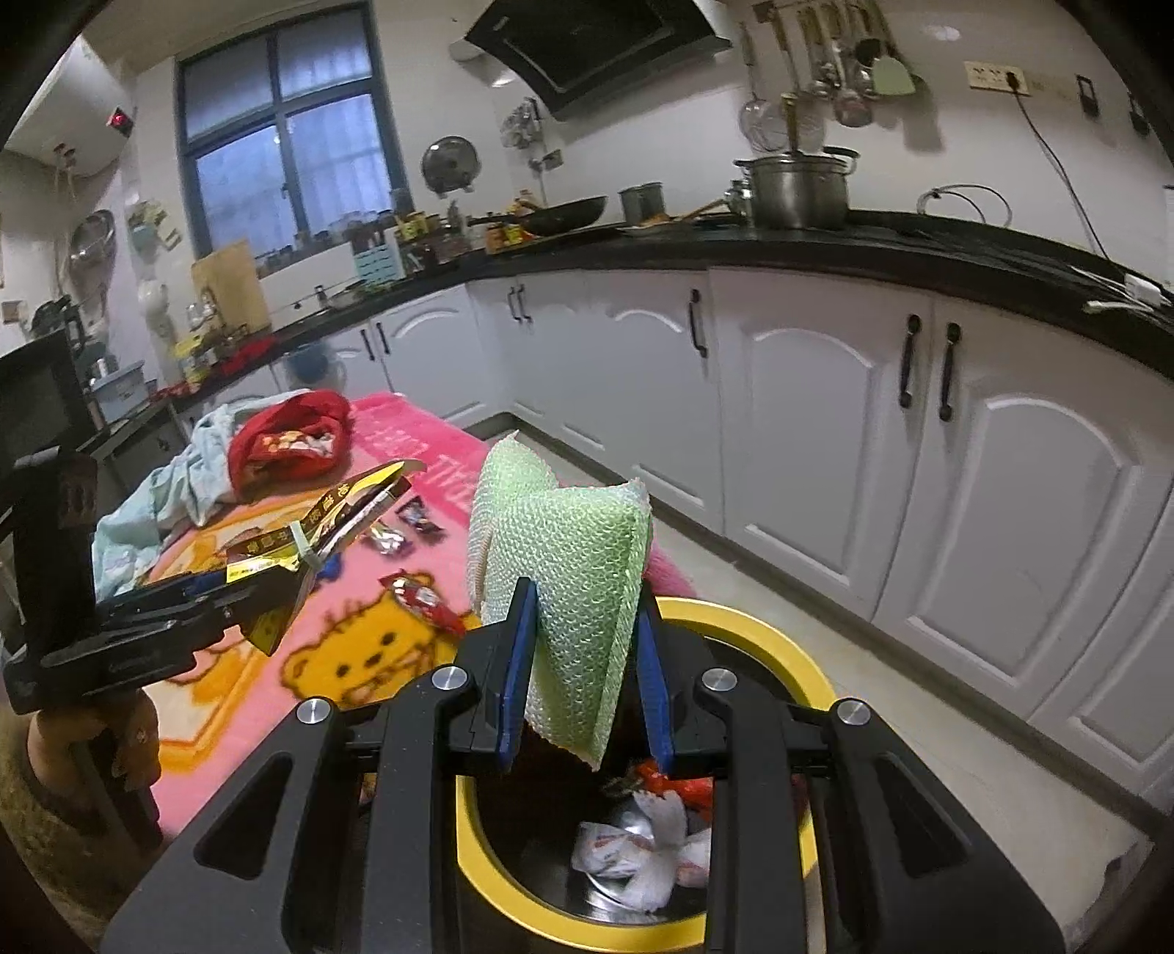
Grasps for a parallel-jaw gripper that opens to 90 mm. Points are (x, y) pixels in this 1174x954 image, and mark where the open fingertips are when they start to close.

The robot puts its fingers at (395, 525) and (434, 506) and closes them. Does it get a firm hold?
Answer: Yes

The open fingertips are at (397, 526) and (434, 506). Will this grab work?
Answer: Yes

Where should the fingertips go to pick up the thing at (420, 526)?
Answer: [[398, 528], [435, 510]]

